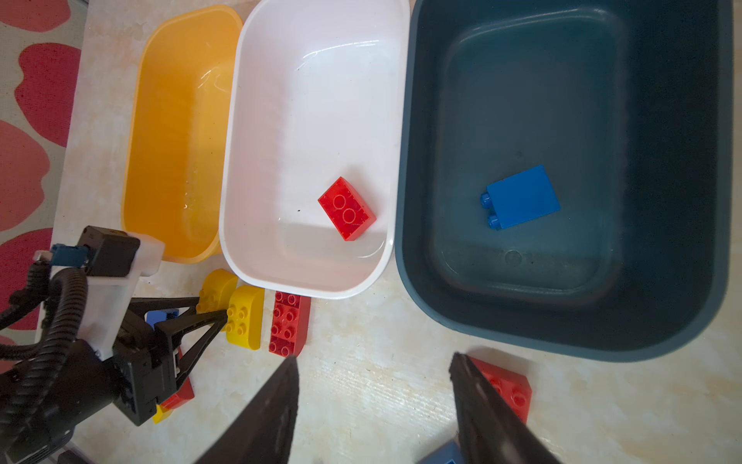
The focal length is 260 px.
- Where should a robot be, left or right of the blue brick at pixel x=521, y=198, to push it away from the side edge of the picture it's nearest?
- Right
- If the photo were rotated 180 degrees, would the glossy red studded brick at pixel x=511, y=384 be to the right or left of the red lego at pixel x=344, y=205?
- Left
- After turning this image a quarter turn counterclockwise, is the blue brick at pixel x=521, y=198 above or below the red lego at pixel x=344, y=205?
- Above
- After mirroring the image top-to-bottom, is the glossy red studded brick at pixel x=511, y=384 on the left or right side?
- Right
